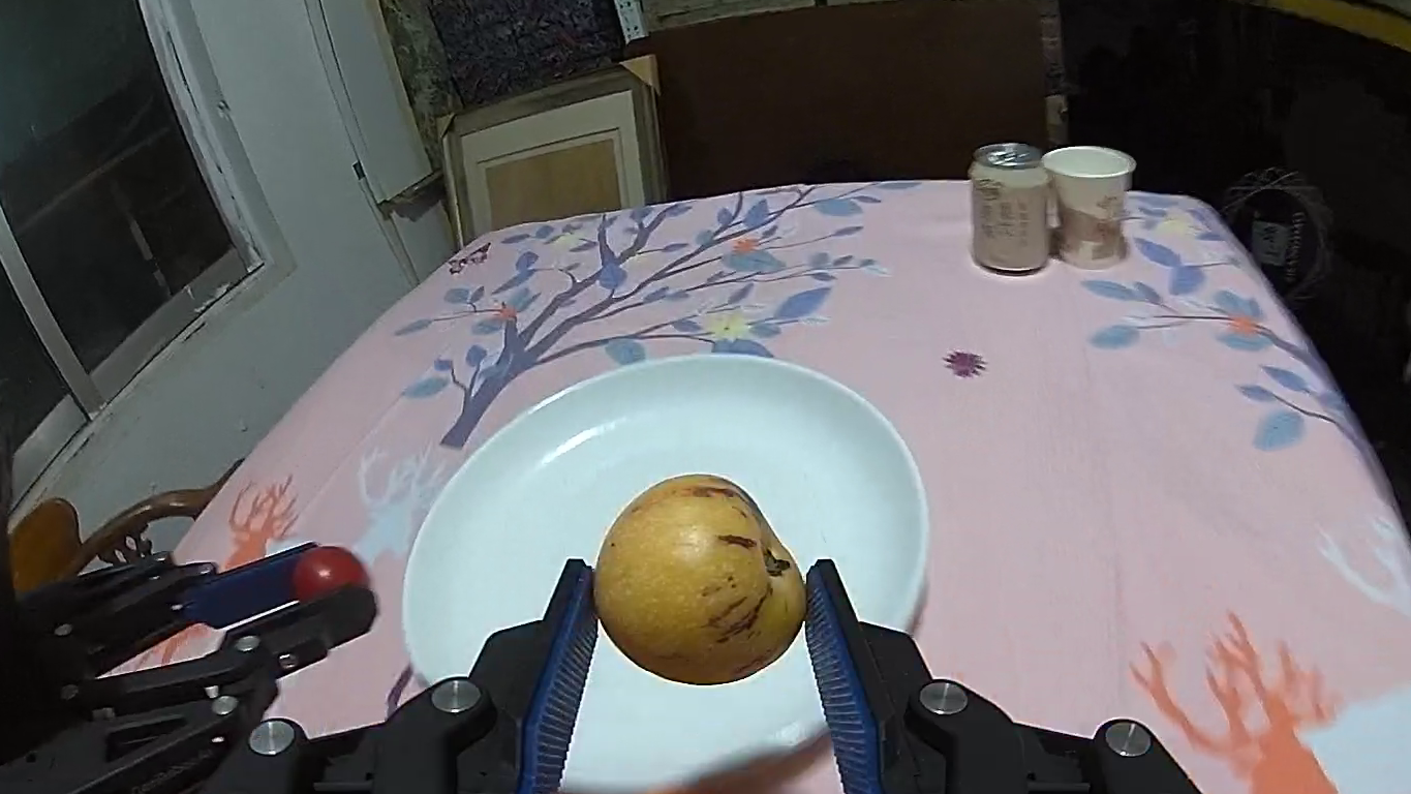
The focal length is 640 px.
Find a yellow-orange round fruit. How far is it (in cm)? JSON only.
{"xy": [696, 581], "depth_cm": 10.6}
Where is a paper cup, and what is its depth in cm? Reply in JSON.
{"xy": [1092, 176], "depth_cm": 38.0}
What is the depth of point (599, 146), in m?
1.366
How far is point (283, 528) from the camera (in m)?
0.397
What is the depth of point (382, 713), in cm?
27.4
